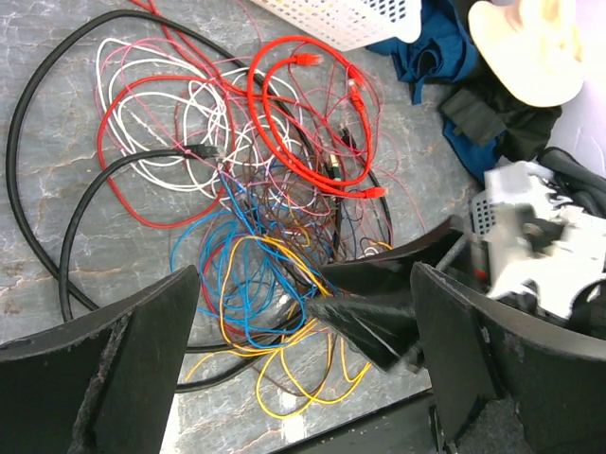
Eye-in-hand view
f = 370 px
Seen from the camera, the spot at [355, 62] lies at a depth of 21.3 in.
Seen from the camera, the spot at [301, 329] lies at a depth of 14.9 in.
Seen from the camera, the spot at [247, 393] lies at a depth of 13.8 in.
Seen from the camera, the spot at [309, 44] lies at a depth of 19.0 in.
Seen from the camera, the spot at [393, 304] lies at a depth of 10.4 in.
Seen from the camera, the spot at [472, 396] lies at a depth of 3.8 in.
